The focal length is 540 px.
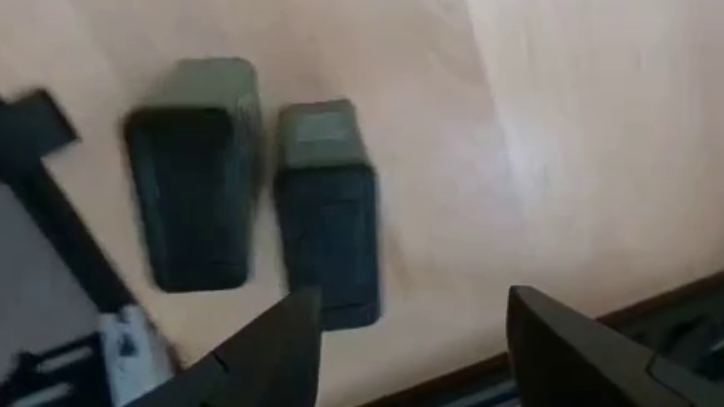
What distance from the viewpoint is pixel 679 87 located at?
24.4 cm

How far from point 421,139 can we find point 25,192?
0.565ft

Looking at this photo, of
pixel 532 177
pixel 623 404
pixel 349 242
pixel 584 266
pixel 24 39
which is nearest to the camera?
pixel 623 404

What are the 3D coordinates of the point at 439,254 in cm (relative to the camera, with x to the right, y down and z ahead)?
(3.8, 2.5, 26.6)

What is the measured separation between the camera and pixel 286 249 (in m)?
0.167

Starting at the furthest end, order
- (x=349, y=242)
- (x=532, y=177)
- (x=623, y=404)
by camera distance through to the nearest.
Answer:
(x=532, y=177) → (x=349, y=242) → (x=623, y=404)

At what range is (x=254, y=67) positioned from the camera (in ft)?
0.728

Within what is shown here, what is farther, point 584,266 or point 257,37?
point 584,266

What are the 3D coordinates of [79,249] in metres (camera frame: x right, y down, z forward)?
(-0.129, 0.021, 0.246)

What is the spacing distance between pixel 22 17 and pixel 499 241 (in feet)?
0.739

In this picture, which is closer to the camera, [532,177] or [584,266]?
[532,177]

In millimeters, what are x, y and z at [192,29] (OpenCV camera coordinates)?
(-67, -69, 214)

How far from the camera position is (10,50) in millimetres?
210

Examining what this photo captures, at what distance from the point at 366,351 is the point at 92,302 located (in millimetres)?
138

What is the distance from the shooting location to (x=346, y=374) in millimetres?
289

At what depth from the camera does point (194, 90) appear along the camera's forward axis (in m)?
0.166

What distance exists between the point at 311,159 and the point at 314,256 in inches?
1.19

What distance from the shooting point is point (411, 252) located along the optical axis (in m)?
0.264

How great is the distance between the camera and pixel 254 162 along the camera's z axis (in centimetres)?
19.2

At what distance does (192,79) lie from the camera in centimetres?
18.3

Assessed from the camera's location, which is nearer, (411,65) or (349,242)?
(349,242)

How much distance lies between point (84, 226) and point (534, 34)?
8.44 inches

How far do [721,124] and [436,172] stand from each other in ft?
0.453
